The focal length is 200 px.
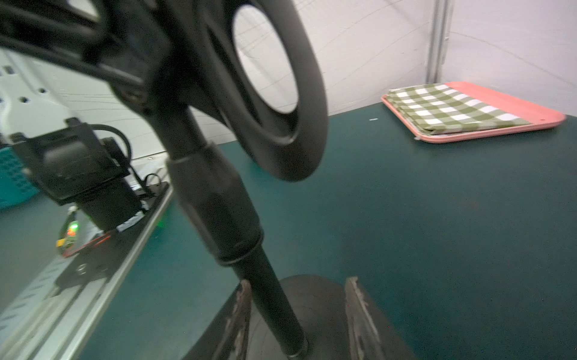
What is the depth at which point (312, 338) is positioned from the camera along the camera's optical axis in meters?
0.15

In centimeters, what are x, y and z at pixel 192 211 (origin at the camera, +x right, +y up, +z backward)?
(-3.8, -1.2, -7.6)

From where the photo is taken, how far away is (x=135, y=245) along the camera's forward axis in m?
0.29

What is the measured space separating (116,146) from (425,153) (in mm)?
474

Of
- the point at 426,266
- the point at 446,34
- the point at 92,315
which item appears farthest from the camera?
the point at 446,34

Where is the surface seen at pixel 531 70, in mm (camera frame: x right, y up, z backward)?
(469, 195, -395)

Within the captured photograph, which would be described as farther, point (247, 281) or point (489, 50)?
point (489, 50)

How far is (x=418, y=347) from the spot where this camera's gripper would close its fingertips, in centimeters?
12.4

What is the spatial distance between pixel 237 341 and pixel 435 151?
390 mm

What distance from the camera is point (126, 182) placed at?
0.31 metres

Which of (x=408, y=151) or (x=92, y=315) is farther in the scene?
(x=408, y=151)

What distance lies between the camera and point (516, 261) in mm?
182

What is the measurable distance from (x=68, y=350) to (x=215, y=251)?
245 millimetres

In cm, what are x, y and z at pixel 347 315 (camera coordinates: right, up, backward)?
(2.1, -4.9, -7.6)

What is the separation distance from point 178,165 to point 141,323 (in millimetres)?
219

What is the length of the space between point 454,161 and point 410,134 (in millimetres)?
116

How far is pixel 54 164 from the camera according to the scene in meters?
0.23

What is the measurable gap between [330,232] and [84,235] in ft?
1.28

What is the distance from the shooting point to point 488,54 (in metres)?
0.46

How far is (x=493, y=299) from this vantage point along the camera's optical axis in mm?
162

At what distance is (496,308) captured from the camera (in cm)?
15.8

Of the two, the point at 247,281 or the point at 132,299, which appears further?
the point at 132,299

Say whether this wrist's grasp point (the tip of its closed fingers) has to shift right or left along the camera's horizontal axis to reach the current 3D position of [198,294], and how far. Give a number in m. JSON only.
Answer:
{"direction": "left", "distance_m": 0.100}

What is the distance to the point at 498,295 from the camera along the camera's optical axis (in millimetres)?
165

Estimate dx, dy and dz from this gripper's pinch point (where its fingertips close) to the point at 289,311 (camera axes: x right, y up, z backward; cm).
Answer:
(-0.3, -2.5, -2.7)

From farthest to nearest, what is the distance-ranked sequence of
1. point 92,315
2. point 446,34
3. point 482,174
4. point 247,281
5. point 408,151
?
point 446,34, point 408,151, point 482,174, point 92,315, point 247,281

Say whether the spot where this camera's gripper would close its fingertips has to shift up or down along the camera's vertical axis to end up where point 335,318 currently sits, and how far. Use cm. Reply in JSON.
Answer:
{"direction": "down", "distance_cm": 5.7}
